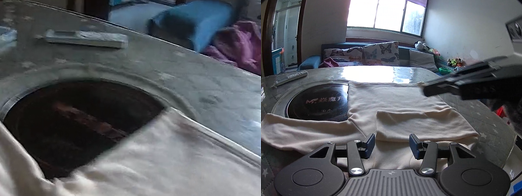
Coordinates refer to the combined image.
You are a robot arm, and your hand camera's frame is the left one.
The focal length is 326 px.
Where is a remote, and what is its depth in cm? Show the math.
Location: (85, 36)
Edge pixels: (43, 34), (127, 42)
Apparent span = √((127 − 43)² + (42 − 34)²) = 84 px
Physical span ≈ 16.7 cm
Depth = focal length × physical span / apparent span = 326 × 16.7 / 84 = 64.8 cm
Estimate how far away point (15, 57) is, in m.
0.54
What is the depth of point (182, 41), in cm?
129.6
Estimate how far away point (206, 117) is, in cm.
44.7
